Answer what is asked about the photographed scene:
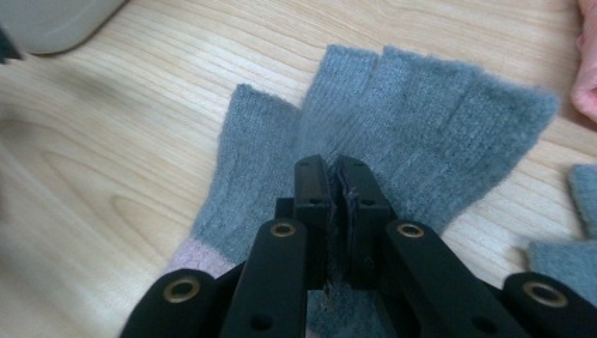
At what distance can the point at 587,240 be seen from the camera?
123 millimetres

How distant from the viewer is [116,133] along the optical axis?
0.526 ft

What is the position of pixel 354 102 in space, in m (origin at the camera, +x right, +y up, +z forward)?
(0.020, 0.024, 0.109)

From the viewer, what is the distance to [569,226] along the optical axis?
12.9cm

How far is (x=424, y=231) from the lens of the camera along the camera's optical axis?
0.223 feet

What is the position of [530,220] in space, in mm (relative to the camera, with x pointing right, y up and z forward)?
(100, -22, 131)

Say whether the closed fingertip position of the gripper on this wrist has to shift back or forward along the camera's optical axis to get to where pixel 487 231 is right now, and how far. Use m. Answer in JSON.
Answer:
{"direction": "forward", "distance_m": 0.018}

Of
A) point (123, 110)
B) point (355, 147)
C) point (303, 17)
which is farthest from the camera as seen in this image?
point (303, 17)

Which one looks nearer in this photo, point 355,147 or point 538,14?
point 355,147

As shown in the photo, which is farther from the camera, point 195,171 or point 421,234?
point 195,171

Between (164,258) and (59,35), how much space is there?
14.4cm

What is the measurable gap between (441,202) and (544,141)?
0.096 metres

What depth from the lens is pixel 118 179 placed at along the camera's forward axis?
0.490 feet

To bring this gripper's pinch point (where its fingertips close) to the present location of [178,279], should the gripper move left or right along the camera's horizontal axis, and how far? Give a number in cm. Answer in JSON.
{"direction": "left", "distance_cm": 3.1}

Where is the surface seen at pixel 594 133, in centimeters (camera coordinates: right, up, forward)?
(14.2, 1.7, 14.6)

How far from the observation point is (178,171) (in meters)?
0.150

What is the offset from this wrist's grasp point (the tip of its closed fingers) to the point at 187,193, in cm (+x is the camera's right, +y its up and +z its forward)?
(-6.1, -0.5, 3.2)

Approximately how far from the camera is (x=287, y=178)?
10.1cm

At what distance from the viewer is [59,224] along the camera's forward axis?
14.2cm

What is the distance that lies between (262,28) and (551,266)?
0.181 m

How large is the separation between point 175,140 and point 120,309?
0.080 meters

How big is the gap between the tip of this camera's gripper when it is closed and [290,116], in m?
0.029

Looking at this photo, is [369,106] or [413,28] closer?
[369,106]

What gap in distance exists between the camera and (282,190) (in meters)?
0.099

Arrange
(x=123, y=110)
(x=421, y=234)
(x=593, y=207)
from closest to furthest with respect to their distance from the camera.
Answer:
(x=421, y=234)
(x=593, y=207)
(x=123, y=110)

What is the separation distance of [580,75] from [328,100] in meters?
0.123

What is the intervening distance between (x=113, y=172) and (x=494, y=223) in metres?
0.179
